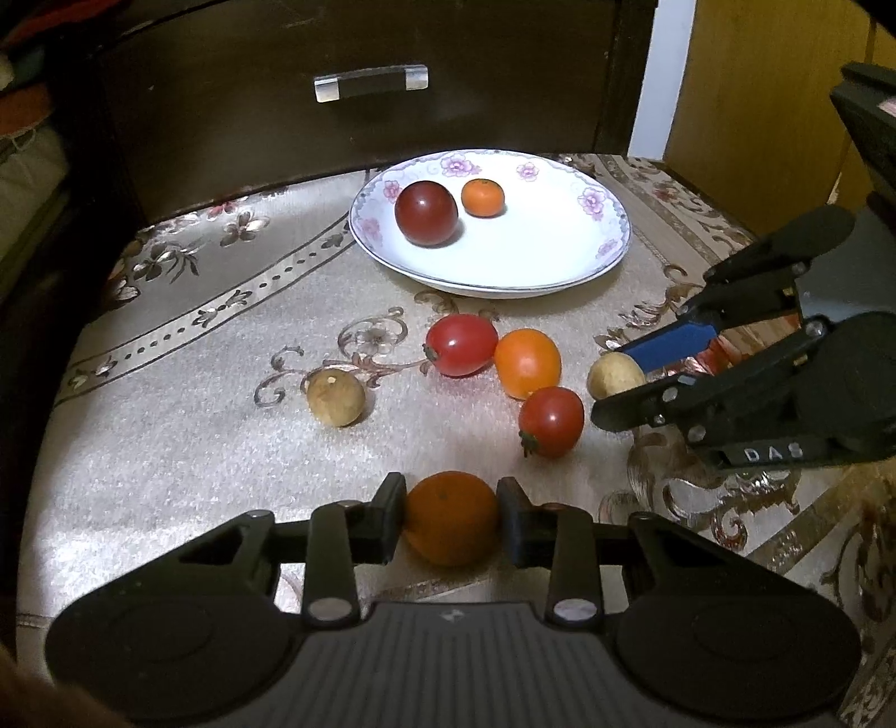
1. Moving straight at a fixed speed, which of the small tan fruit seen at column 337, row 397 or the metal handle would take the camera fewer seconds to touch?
the small tan fruit
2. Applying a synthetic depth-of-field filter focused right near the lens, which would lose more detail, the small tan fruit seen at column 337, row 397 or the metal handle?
the metal handle
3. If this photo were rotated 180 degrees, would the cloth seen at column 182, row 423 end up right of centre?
yes
